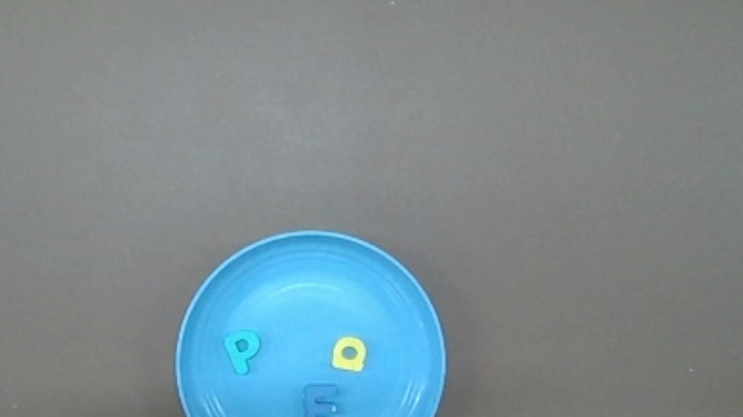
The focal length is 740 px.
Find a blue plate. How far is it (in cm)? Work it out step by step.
Pixel: (309, 347)
Opposite edges: (176, 363), (444, 363)
Size in the image = 444 - 176 = 268 px
Real size ≈ 19.7 cm
Distance from the camera = focal length × real size / size in the image = 740 × 19.7 / 268 = 54.4 cm
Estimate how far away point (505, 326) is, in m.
0.57
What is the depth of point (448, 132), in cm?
55.2
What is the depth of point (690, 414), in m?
0.58
